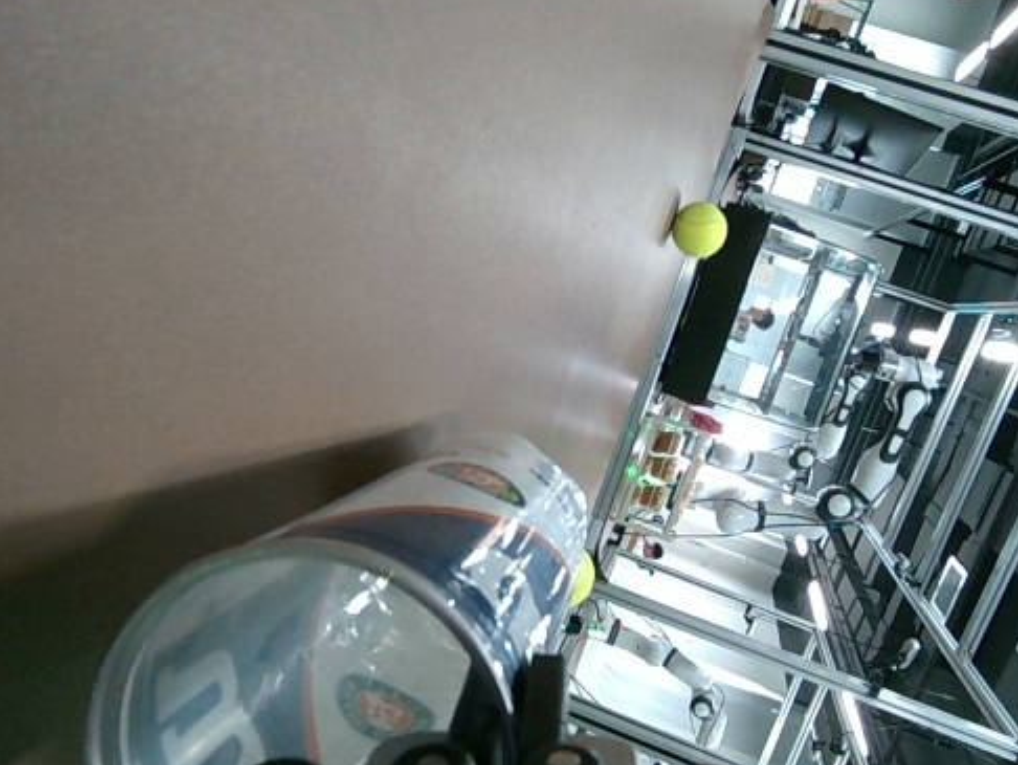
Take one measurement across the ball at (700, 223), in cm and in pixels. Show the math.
Actual size ≈ 6.8 cm
Edges: (700, 202), (700, 258)
Size in pixels = 258 - 202 = 56 px
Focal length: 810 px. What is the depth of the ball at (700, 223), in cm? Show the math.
Distance = focal length · actual size / size in pixels = 810 · 6.8 / 56 = 98.4 cm
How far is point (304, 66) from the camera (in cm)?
15.4
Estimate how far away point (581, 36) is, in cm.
32.9
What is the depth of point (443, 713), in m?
0.211
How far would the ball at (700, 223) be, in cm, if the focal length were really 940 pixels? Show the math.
Distance = focal length · actual size / size in pixels = 940 · 6.8 / 56 = 114.1 cm
